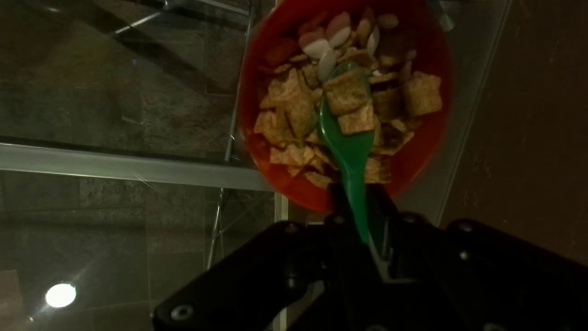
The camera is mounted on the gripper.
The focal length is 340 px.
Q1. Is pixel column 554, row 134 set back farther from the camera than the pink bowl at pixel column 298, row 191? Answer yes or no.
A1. Yes

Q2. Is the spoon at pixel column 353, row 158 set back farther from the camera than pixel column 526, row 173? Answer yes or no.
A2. No

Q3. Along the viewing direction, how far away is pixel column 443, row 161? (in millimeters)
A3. I'd estimate 285 millimeters.

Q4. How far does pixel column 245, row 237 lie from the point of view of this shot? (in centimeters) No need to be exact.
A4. Somewhere near 107 centimeters.

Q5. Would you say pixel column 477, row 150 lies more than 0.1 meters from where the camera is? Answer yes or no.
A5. Yes

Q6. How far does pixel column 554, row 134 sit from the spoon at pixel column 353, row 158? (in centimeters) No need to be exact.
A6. 21 centimeters

